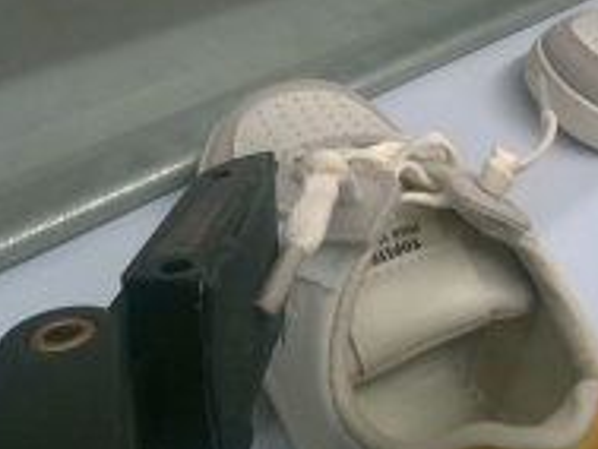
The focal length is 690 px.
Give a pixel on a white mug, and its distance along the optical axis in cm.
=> White mug not visible
Need depth of the sneaker at x=416, y=343 from the camera.
=> Approximately 15.5 cm
